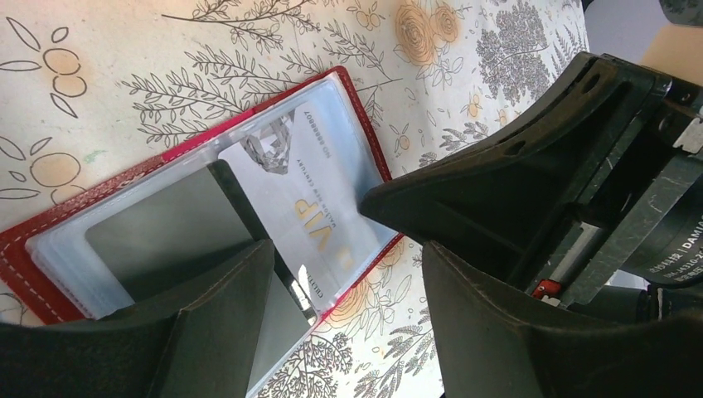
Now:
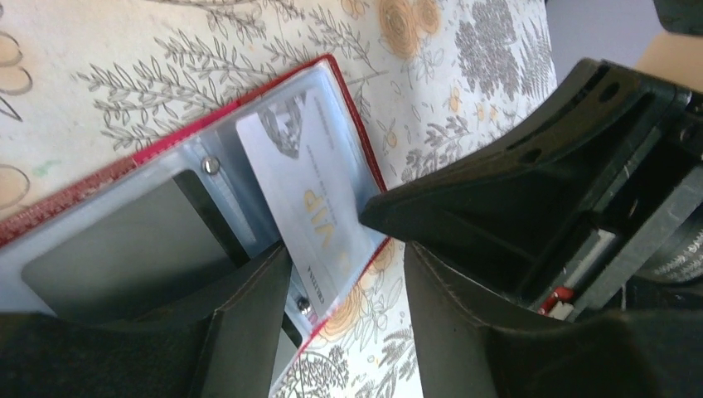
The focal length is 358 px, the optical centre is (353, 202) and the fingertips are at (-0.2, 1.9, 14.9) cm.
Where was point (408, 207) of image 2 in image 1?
[402, 198]
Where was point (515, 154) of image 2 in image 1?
[503, 147]
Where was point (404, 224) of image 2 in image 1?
[399, 214]
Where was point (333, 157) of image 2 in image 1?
[330, 165]
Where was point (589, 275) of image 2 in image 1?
[574, 269]
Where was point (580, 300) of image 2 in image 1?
[566, 294]
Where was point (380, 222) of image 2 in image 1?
[377, 212]
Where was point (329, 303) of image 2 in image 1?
[331, 296]
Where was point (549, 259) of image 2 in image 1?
[536, 252]
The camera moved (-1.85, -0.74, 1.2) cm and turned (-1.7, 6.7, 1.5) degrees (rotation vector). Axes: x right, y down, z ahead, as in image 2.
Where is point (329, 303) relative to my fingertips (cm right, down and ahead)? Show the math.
Match in image 1: (331, 296)
Lens distortion: small
With the camera's turn undone = (331, 296) rotated by (1.7, -6.7, -1.5) degrees = (291, 287)
Shift in x = 291 − 329 = -38 px
Pixels from centre = 291 − 353 = -62 px
Depth = (focal length × move right − pixels from centre × move ahead) / shift = (358 × (-1.85) − (-62) × 1.2) / (-38) = (-662.3 − (-74.4)) / (-38) = -587.9 / (-38) = 15.5 cm
Right of the camera = (x − centre x) × depth / focal length = (329 − 353) × 15.5 / 358 = -1.0 cm
Down from the camera = (y − centre y) × depth / focal length = (303 − 202) × 15.5 / 358 = 4.4 cm
From the fingertips = (right, down, depth) − fingertips = (-1.0, 4.4, 15.5) − (-0.2, 1.9, 14.9) = (-0.8, 2.5, 0.6) cm
Is that point where the fingertips would close? no
